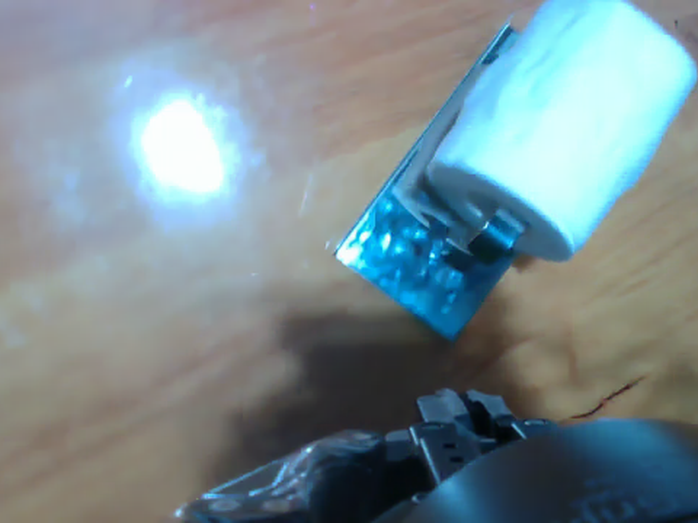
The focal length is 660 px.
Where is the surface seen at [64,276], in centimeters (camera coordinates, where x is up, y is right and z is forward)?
(-0.9, -16.5, 38.3)

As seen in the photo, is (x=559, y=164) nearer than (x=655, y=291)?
Yes

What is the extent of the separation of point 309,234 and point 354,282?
0.041 m

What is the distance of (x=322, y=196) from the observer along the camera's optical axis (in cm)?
40.7

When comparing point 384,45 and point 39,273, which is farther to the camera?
point 384,45

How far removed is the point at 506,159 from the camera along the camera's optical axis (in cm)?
31.6

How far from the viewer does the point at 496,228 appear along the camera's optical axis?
0.341 meters

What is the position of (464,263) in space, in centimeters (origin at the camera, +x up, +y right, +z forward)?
(-0.1, 7.3, 41.6)

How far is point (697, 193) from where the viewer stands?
0.453 metres

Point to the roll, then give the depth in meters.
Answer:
(569, 118), 0.315 meters

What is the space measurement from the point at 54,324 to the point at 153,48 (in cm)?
17.1

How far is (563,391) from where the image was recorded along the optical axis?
0.440m

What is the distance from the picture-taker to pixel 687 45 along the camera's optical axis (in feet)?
1.471

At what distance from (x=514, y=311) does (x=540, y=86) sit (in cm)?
16.1

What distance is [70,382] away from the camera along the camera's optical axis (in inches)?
15.19

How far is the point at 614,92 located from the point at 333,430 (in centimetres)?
25.1

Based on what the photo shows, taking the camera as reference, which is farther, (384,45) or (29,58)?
(384,45)

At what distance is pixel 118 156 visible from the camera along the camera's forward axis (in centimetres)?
38.5
